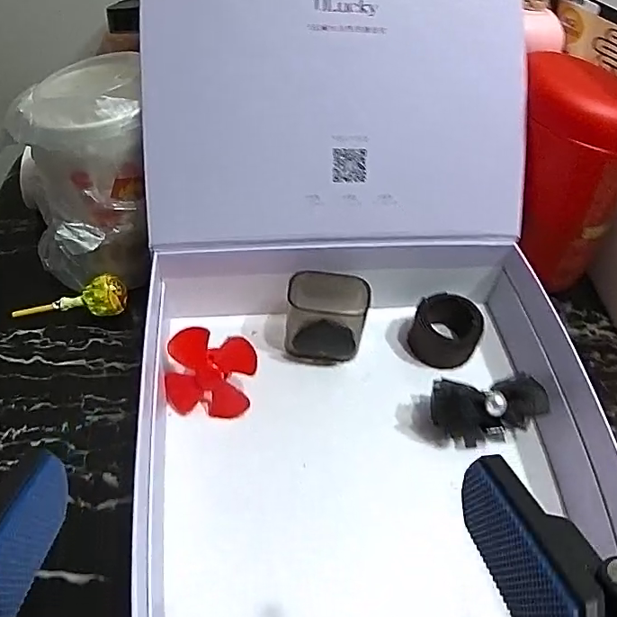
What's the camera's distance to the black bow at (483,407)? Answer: 26.8 centimetres
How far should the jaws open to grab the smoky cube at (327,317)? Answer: 4.3 centimetres
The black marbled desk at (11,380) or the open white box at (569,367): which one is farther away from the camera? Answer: The black marbled desk
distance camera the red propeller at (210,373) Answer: 29.0 centimetres
